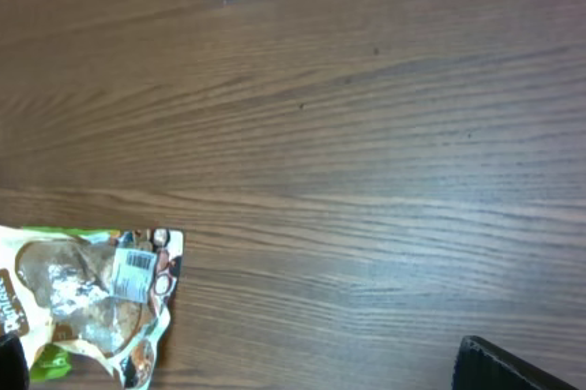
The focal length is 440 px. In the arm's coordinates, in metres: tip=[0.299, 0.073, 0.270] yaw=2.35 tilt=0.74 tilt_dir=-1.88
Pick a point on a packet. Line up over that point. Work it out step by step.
Packet: pixel (70, 288)
Going straight down, the gripper lands at: (378, 311)
Gap right in the image ~ -0.293 m
Gap up in the image ~ 0.018 m
Image right, in the arm's axes = (cos(yaw), sin(yaw)) = (cos(2.35), sin(2.35)) = (-0.703, 0.711)
Image up, in the arm's axes = (-sin(yaw), cos(yaw)) = (-0.711, -0.703)
Move = gap right * image right + gap up * image up = -0.293 * (-0.703, 0.711) + 0.018 * (-0.711, -0.703) = (0.193, -0.221) m
Goal = tip + move = (0.299, 0.073) + (0.193, -0.221) = (0.492, -0.148) m
Length of the move = sqrt(0.193**2 + (-0.221)**2) = 0.293 m
Lined up before the move (within 0.02 m)? 0.293 >= 0.02, so no
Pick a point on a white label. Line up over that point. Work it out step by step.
White label: pixel (134, 261)
Going straight down, the gripper lands at: (378, 311)
Gap right in the image ~ -0.232 m
Gap up in the image ~ 0.045 m
Image right, in the arm's axes = (cos(yaw), sin(yaw)) = (cos(2.35), sin(2.35)) = (-0.703, 0.711)
Image up, in the arm's axes = (-sin(yaw), cos(yaw)) = (-0.711, -0.703)
Move = gap right * image right + gap up * image up = -0.232 * (-0.703, 0.711) + 0.045 * (-0.711, -0.703) = (0.131, -0.197) m
Goal = tip + move = (0.299, 0.073) + (0.131, -0.197) = (0.430, -0.124) m
Length of the move = sqrt(0.131**2 + (-0.197)**2) = 0.237 m
Lined up before the move (within 0.02 m)? 0.237 >= 0.02, so no
